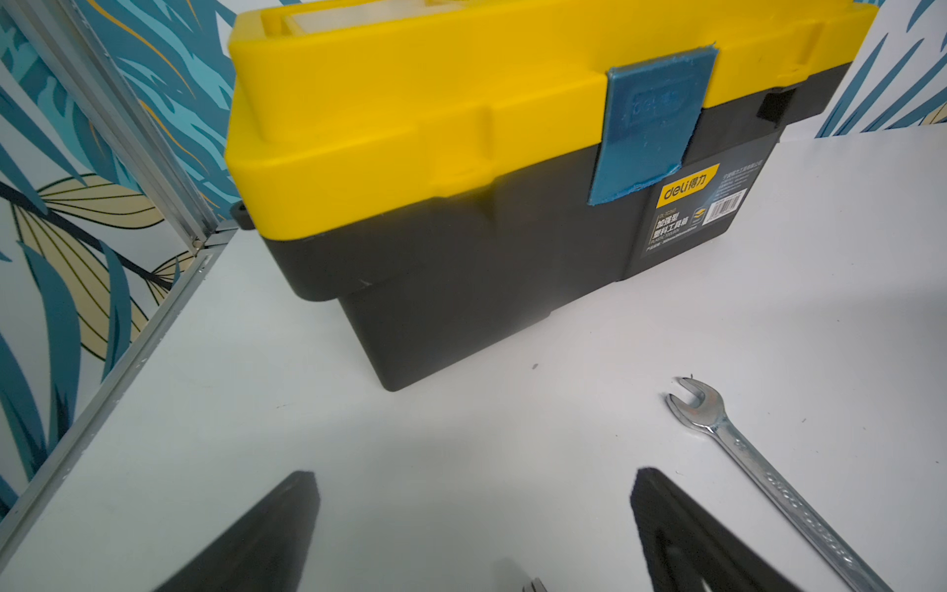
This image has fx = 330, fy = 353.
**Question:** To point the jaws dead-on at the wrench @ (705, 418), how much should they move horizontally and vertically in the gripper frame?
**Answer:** 5 inches right; 2 inches down

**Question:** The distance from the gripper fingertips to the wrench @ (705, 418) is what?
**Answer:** roughly 6 inches

